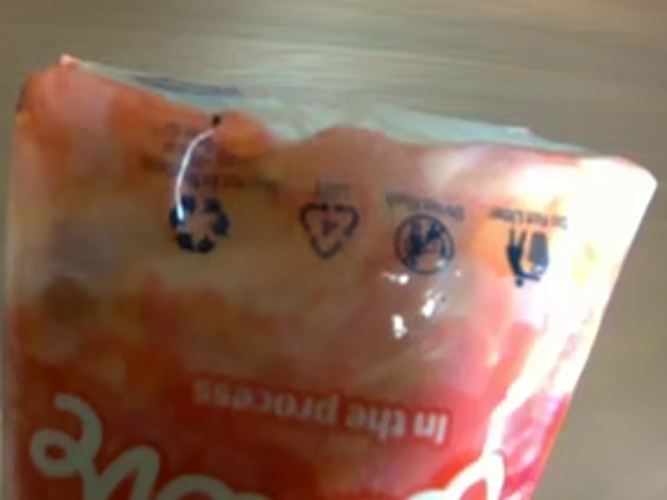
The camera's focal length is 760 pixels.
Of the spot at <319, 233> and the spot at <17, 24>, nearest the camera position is the spot at <319, 233>.
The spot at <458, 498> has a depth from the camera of 6.8 cm.
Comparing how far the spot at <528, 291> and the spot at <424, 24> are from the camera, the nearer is the spot at <528, 291>.
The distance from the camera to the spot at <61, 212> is 6.3 cm.
